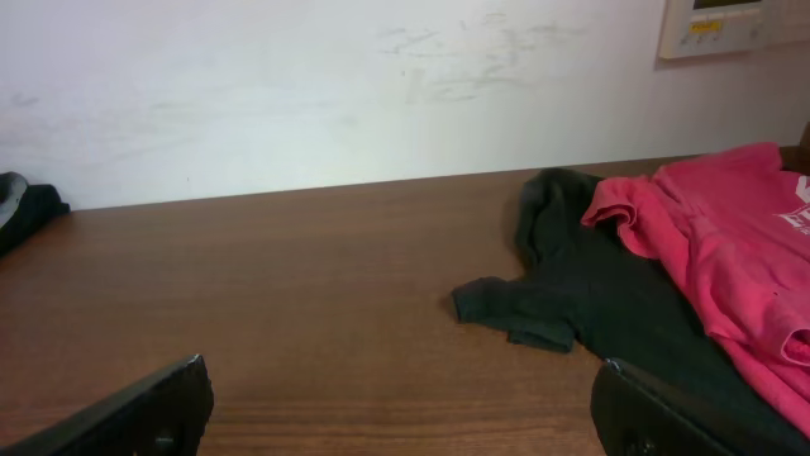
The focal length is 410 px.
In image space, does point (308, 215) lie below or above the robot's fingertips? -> above
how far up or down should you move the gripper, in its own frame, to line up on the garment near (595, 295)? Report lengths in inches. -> 5.1 down
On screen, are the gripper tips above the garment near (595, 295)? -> no
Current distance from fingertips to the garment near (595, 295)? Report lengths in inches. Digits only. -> 12.1
